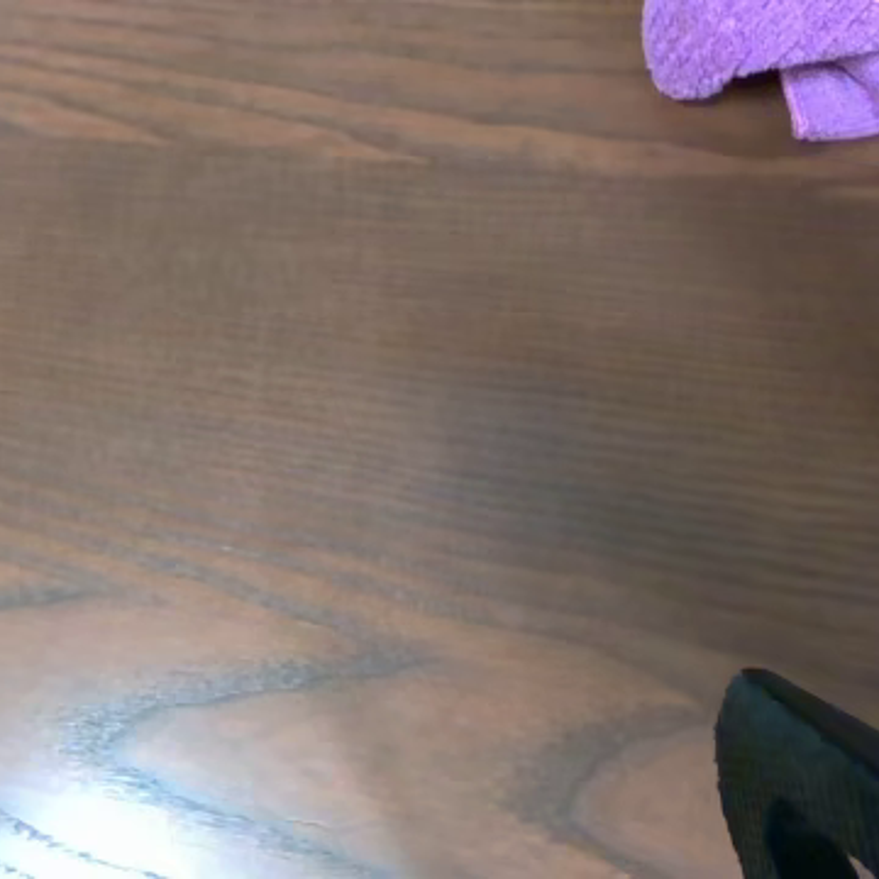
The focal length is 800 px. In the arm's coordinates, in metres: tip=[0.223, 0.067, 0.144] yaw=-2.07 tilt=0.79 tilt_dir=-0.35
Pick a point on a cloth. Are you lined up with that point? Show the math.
Cloth: at (872, 57)
Where the gripper would land, going straight down: (403, 726)
Offset right in the picture ≈ 0.163 m
Offset up in the picture ≈ 0.210 m
Picture right, in the arm's axes = (cos(yaw), sin(yaw)) = (cos(-2.07), sin(-2.07)) = (-0.479, -0.878)
Picture up, in the arm's axes = (-sin(yaw), cos(yaw)) = (0.878, -0.479)
Move = offset right × picture right + offset up × picture up = 0.163 × (-0.479, -0.878) + 0.210 × (0.878, -0.479) = (0.106, -0.244) m
New position = tip + move = (0.223, 0.067) + (0.106, -0.244) = (0.329, -0.177) m
Length of the move = √(0.106² + (-0.244)²) = 0.266 m
Lined up (within 0.02 m)? 0.266 ≥ 0.02, so no
